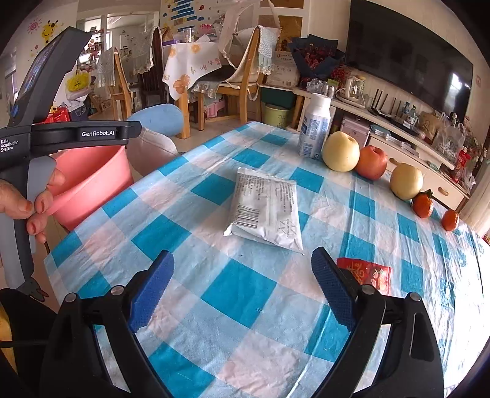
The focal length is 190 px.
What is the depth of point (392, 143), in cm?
98.5
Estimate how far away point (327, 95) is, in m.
1.06
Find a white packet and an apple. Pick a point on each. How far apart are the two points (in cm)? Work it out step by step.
White packet: at (266, 208), depth ≈ 22.7 cm
Apple: at (371, 162), depth ≈ 30.6 cm
Difference in the image plane ≈ 24.4 cm
Depth difference = 30.6 - 22.7 = 7.9 cm
Straight-line distance = √(difference in the image plane² + depth difference²) = √(24.4² + 7.9²) = 25.6 cm
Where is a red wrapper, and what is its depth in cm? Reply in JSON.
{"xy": [367, 272], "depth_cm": 15.8}
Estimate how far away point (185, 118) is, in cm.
129.0
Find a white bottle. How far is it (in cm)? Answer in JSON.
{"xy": [315, 125], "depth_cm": 32.2}
